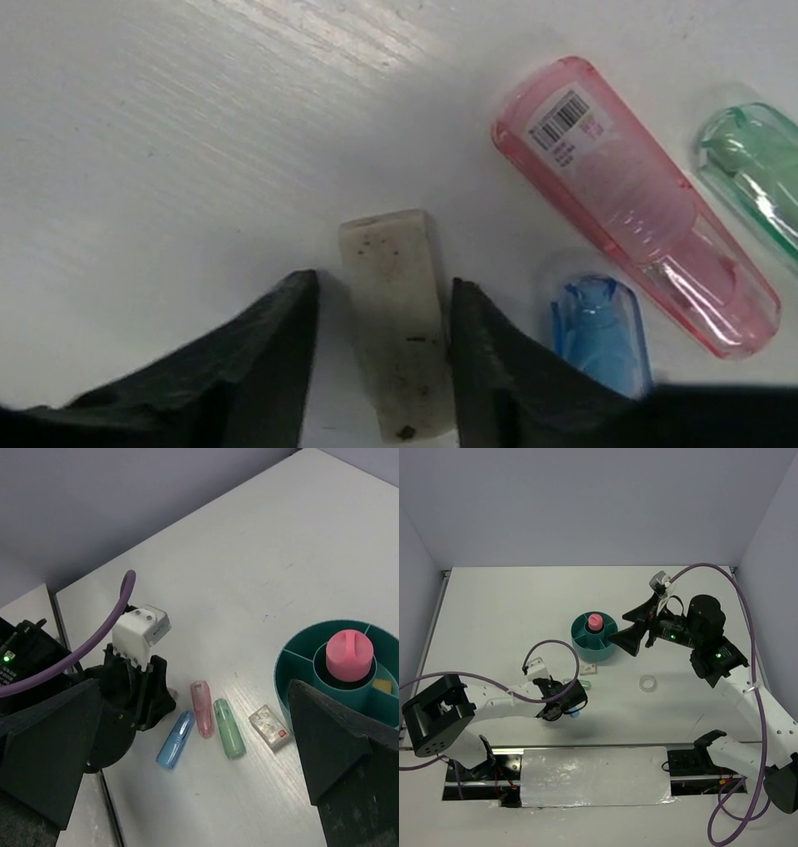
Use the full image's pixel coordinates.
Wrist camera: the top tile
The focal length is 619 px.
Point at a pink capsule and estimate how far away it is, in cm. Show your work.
Position in the image: (632, 206)
Endpoints: (522, 83), (768, 340)
Size in pixels = sqrt((768 - 522)^2 + (340 - 83)^2) = 356 px
True size ≈ 8.5 cm
Distance = focal length * true size / size in pixels = 619 * 8.5 / 356 = 14.8 cm
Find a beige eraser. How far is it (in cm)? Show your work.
Position in the image: (401, 319)
Endpoints: (383, 213), (420, 437)
Size in pixels = sqrt((420 - 383)^2 + (437 - 213)^2) = 227 px
True size ≈ 5.7 cm
Distance = focal length * true size / size in pixels = 619 * 5.7 / 227 = 15.5 cm
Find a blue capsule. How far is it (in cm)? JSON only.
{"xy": [599, 330], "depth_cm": 14.4}
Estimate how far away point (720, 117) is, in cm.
14.0
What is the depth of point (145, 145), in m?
0.145
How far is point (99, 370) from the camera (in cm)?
15.4
